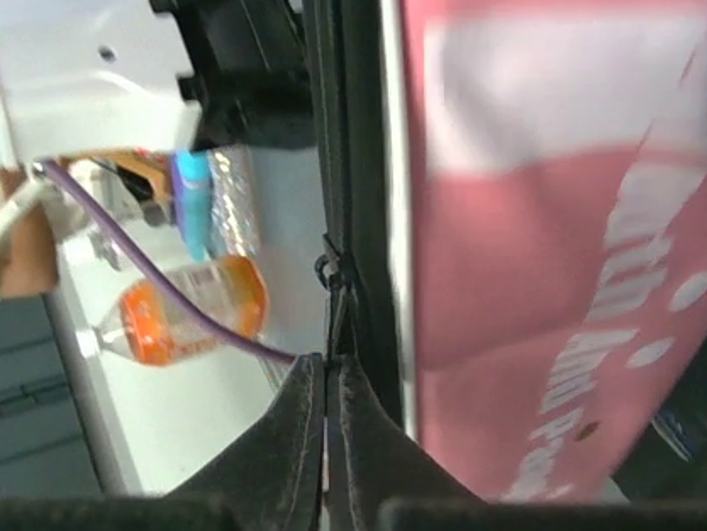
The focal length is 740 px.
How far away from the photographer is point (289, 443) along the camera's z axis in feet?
0.312

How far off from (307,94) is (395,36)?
26.9 centimetres

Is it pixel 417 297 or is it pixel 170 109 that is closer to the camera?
pixel 417 297

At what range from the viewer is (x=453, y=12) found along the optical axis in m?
0.107

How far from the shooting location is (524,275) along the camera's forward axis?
142 millimetres

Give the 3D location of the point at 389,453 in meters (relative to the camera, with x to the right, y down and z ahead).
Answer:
(0.004, 0.024, 0.092)

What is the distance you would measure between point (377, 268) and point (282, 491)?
0.191ft

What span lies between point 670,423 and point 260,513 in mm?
302

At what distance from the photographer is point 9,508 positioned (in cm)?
3.3

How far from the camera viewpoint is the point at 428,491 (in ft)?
0.265

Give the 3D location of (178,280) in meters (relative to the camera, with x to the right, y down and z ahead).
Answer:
(-0.186, 0.017, 0.778)

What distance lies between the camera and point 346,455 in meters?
0.091

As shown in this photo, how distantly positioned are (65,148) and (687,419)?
30.7 cm

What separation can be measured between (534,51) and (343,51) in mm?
29

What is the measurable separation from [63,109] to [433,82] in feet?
0.847

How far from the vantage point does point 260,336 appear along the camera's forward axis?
850 mm

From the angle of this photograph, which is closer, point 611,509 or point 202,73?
point 611,509

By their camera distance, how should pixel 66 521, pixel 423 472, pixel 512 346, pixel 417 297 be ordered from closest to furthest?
pixel 66 521
pixel 423 472
pixel 417 297
pixel 512 346

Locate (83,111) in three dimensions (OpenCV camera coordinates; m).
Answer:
(-0.122, -0.070, 0.329)

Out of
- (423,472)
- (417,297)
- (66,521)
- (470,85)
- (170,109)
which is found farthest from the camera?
(170,109)

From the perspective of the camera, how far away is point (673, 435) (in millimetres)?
329

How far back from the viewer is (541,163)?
0.411 ft

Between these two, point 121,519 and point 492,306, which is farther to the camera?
point 492,306
